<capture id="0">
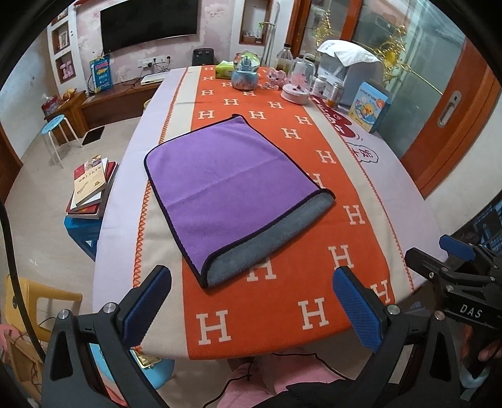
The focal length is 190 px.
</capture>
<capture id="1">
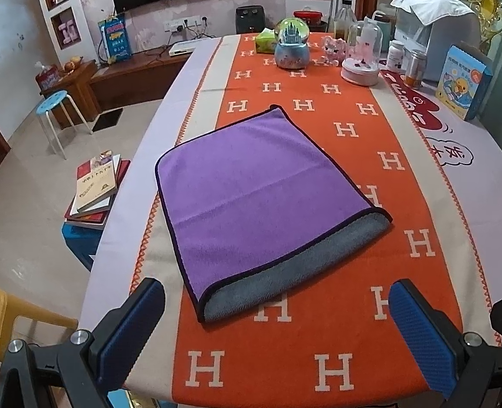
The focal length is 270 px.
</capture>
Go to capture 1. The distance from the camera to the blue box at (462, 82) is 474 millimeters.
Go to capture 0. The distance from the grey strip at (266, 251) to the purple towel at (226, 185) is 148 millimeters.
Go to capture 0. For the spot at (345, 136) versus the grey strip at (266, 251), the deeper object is the spot at (345, 136).
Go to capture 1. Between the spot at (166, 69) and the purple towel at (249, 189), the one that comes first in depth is the purple towel at (249, 189).
